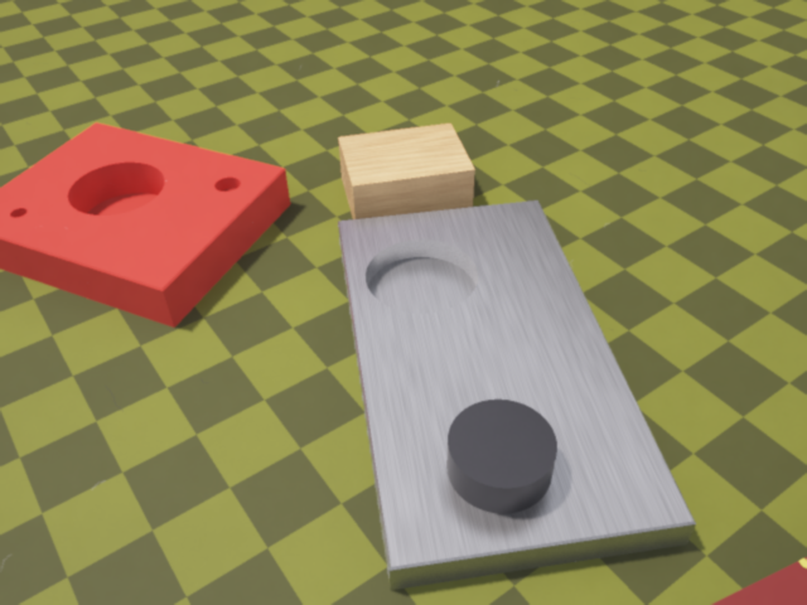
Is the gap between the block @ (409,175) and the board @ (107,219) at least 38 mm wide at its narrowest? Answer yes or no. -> no
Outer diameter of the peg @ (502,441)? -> 25 mm
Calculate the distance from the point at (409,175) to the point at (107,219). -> 99 mm
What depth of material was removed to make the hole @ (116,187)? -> 13 mm
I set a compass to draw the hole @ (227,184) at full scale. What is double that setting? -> 9 mm
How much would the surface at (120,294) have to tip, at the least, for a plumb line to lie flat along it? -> 0°
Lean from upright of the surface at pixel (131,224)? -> 90°
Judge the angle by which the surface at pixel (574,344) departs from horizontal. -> 0°
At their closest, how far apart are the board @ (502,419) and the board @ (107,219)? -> 27 mm
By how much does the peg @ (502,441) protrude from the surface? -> 10 mm
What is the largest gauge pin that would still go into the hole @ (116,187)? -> 32 mm
